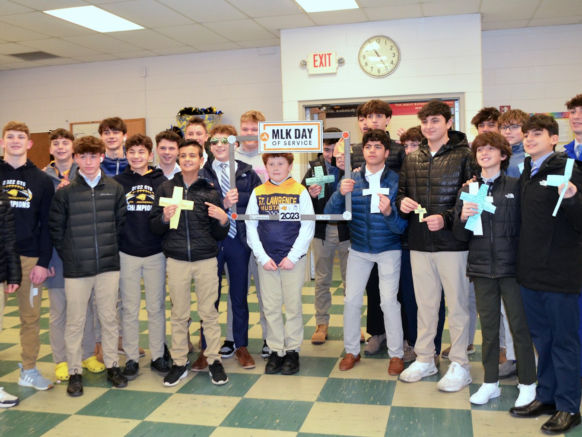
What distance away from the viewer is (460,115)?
23.0 ft

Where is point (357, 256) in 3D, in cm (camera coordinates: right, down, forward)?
(48, 27, 390)

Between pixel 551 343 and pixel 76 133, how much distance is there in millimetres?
8260

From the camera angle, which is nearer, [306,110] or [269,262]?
[269,262]

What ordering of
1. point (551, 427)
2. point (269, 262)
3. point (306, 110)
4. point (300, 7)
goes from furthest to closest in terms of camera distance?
point (306, 110) → point (300, 7) → point (269, 262) → point (551, 427)

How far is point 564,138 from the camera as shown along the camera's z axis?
7.50m

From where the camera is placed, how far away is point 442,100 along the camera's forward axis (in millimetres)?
7153

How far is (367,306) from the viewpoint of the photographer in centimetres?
428

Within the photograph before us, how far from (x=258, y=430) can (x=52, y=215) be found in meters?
1.97

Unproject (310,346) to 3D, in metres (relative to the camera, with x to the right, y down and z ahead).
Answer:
(0.16, 1.07, 4.47)

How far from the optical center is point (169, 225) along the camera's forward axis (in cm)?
370

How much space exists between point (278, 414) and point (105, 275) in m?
1.53

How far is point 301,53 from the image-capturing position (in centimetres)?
733

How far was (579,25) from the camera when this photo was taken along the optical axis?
24.2 ft

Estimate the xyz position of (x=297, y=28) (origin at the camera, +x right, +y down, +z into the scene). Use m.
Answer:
(0.09, -2.57, 7.30)

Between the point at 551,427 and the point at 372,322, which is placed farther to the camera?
the point at 372,322

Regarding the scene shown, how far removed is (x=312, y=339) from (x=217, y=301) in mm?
998

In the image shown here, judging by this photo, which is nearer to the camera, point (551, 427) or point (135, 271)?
point (551, 427)

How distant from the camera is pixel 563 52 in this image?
7.43 meters

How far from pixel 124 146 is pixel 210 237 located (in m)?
1.22

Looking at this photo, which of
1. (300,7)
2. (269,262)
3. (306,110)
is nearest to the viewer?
(269,262)

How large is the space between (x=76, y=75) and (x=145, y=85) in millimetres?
1292

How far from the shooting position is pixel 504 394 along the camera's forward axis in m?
3.39
